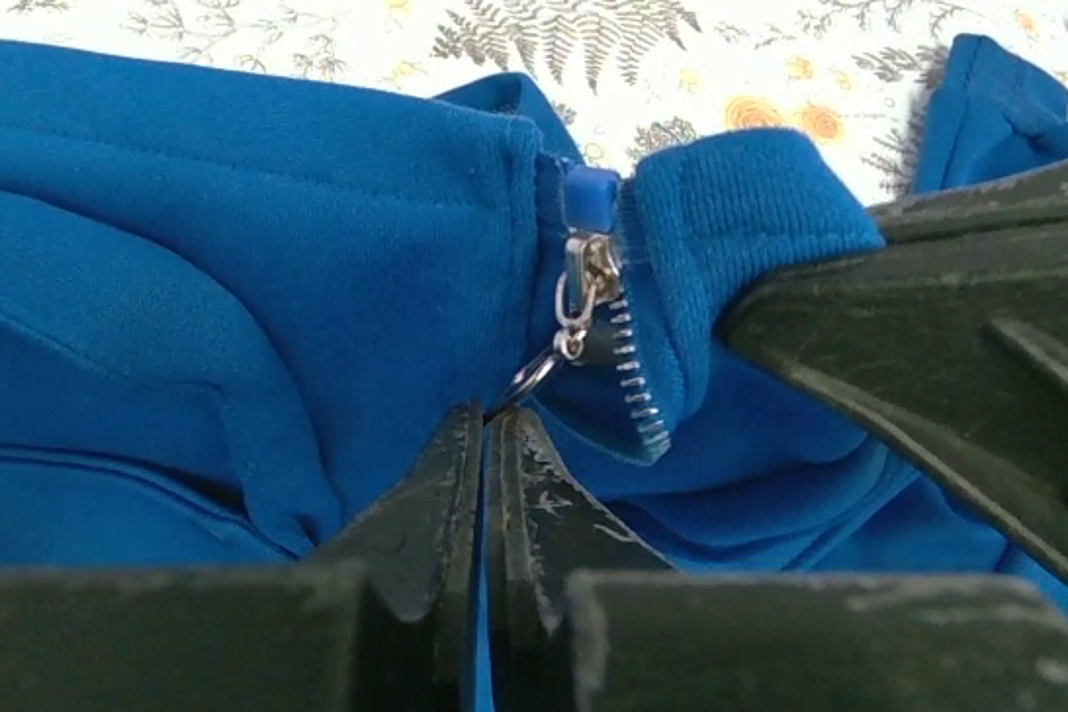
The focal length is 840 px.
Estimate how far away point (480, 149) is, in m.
0.14
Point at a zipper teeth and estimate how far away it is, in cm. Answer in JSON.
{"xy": [640, 400], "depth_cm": 12.6}
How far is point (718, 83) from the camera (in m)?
0.44
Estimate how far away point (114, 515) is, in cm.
23.1
